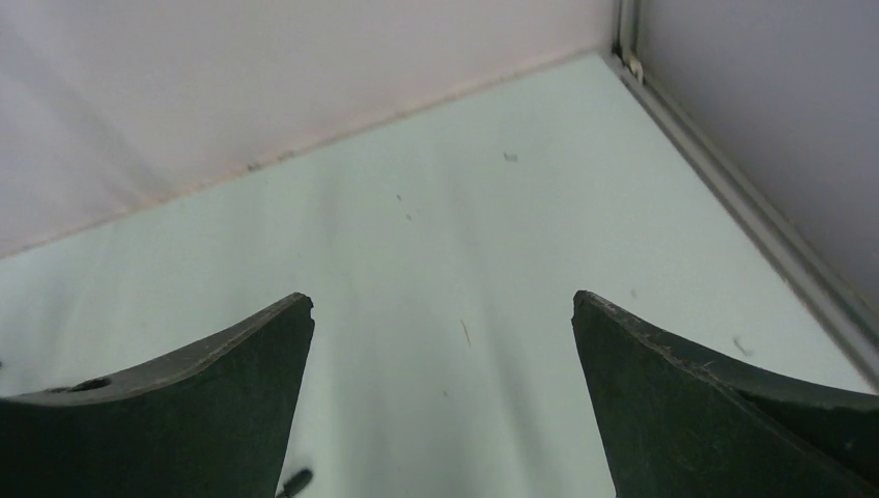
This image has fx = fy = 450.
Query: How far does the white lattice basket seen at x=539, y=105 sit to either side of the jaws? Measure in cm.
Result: not in view
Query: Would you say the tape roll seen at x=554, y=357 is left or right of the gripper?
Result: no tape roll in this image
